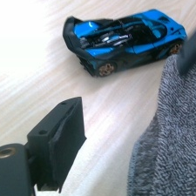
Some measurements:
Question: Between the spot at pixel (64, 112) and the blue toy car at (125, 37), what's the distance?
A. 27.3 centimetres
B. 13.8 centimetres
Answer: B.

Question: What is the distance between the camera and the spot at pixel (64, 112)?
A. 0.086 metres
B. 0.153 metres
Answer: A.

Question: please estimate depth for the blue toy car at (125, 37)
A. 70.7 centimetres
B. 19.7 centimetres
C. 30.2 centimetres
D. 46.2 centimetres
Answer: B.

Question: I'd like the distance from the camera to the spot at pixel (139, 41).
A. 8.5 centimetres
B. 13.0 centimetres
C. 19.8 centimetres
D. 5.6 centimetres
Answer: C.

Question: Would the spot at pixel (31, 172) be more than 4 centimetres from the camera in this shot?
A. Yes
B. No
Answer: A.

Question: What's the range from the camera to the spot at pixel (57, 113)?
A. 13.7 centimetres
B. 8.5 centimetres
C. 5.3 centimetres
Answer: B.

